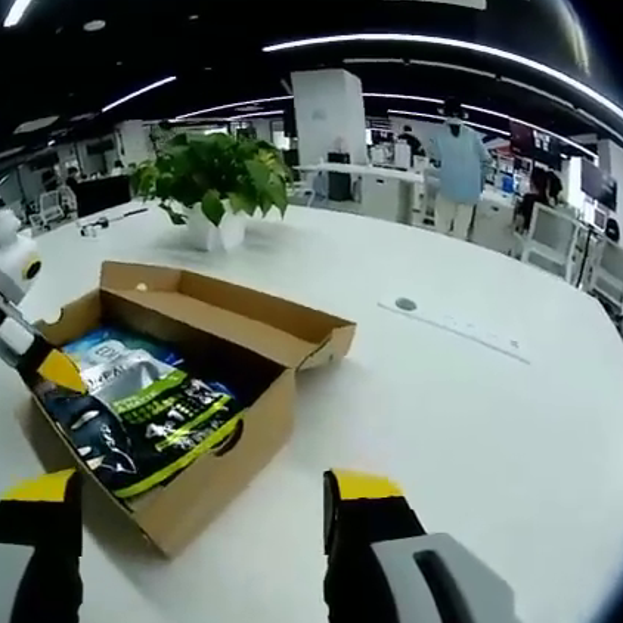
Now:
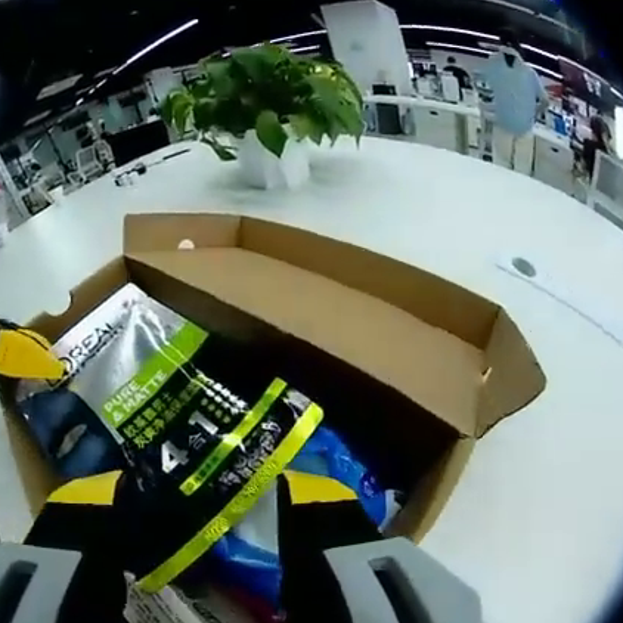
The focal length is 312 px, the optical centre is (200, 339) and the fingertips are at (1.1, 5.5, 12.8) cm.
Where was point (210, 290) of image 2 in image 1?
[159, 310]
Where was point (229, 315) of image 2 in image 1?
[169, 324]
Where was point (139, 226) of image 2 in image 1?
[112, 270]
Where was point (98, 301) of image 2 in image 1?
[82, 317]
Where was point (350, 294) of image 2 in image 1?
[250, 322]
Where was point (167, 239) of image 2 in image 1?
[130, 281]
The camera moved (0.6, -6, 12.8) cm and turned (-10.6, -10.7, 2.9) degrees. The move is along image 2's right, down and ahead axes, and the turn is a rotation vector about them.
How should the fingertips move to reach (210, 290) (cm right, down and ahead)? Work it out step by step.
Same point in image 1: (159, 310)
Lens distortion: small
Corrected for the turn = (159, 310) rotated by (10.6, 10.7, -2.9) degrees = (214, 251)
Parallax in y = 251 - 290 = -39 px
Pixels from centre = 251 - 339 = -88 px
Depth = (focal length * move down - pixels from centre * move ahead) / parallax = (312 * (-6) - (-88) * 12.8) / (-39) = (-1872 - (-1126.4)) / (-39) = -745.6 / (-39) = 19.1 cm
Right of the camera = (x - centre x) * depth / focal length = (210 - 200) * 19.1 / 312 = 0.6 cm
Down from the camera = (y - centre y) * depth / focal length = (290 - 339) * 19.1 / 312 = -3.0 cm
From the fingertips = (right, down, depth) - fingertips = (0.6, -3.0, 19.1) - (1.1, 5.5, 12.8) = (-0.5, -8.5, 6.3) cm
If I closed now, would that point be between the fingertips? no
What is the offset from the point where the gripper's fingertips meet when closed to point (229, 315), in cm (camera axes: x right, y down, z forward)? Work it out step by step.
Same point in image 1: (169, 324)
Lens distortion: small
Corrected for the turn = (169, 324) rotated by (10.6, 10.7, -2.9) degrees = (225, 265)
Parallax in y = 265 - 315 = -50 px
Pixels from centre = 265 - 339 = -74 px
Depth = (focal length * move down - pixels from centre * move ahead) / parallax = (312 * (-6) - (-74) * 12.8) / (-50) = (-1872 - (-947.2)) / (-50) = -924.8 / (-50) = 18.5 cm
Right of the camera = (x - centre x) * depth / focal length = (229 - 200) * 18.5 / 312 = 1.7 cm
Down from the camera = (y - centre y) * depth / focal length = (315 - 339) * 18.5 / 312 = -1.4 cm
From the fingertips = (right, down, depth) - fingertips = (1.7, -1.4, 18.5) - (1.1, 5.5, 12.8) = (0.6, -6.9, 5.7) cm
If I closed now, would that point be between the fingertips? no
